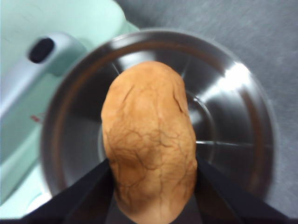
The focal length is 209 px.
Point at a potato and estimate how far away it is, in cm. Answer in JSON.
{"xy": [149, 140], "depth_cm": 9.6}
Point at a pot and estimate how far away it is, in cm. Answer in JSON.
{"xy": [232, 116], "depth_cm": 16.7}
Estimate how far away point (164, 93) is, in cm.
10.2
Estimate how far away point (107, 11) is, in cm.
20.8
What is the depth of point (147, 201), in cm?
9.8
